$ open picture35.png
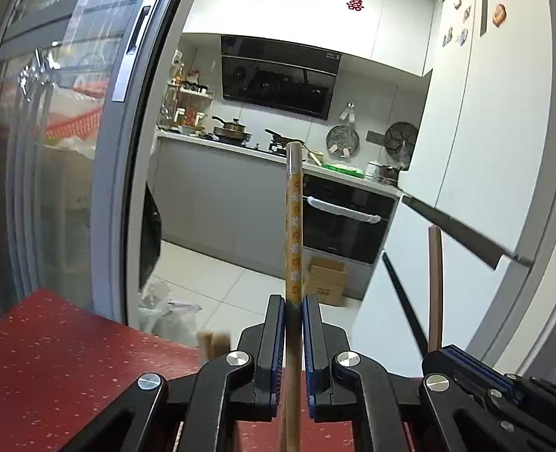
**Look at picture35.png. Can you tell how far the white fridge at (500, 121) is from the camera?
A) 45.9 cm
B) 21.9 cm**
A

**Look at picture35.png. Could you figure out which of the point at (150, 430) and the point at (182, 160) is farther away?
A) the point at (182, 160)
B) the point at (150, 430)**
A

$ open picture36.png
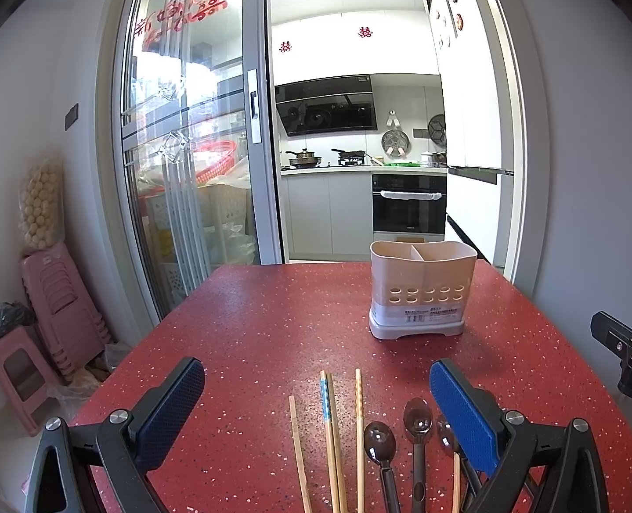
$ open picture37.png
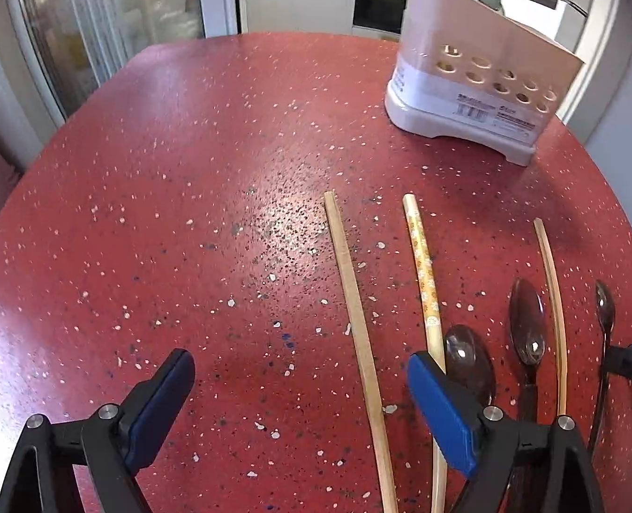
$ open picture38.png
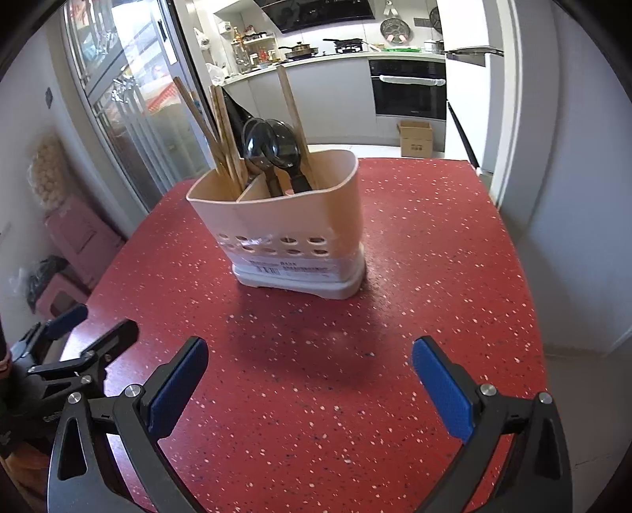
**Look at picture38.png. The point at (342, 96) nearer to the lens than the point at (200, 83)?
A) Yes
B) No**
B

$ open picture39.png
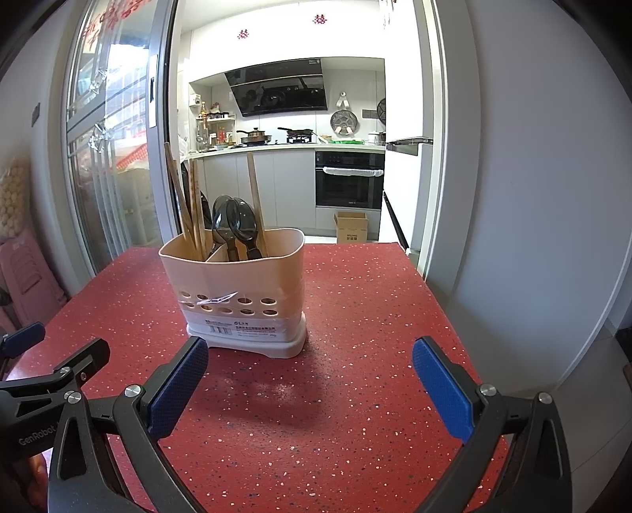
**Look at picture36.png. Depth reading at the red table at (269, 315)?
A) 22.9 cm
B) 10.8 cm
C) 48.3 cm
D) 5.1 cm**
C

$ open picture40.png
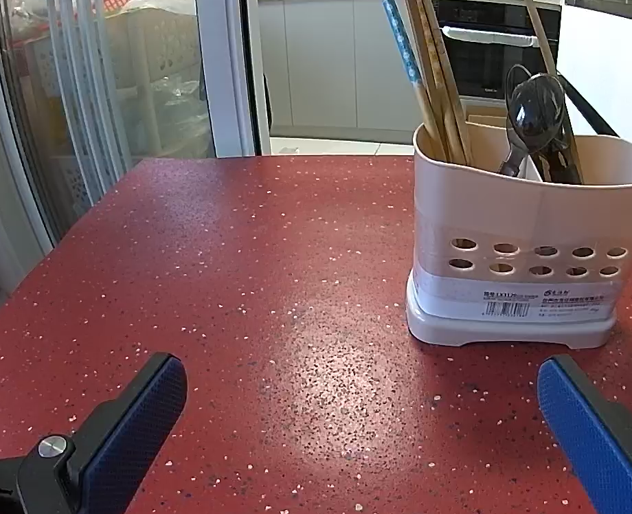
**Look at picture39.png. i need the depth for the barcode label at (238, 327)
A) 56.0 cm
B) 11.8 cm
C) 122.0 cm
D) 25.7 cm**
D

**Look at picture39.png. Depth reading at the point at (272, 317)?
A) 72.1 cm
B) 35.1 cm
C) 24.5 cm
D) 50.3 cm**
C

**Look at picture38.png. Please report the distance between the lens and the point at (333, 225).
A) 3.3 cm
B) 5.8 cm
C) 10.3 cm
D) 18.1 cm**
D

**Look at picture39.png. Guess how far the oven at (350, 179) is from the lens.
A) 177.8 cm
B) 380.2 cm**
A

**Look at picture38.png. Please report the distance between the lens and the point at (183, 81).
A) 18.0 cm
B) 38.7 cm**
B

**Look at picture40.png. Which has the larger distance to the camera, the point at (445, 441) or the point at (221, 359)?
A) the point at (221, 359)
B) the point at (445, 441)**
A

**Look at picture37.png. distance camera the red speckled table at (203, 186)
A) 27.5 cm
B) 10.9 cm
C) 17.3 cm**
C

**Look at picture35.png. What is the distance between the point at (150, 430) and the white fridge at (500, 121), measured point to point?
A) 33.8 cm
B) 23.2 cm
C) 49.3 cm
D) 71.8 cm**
D

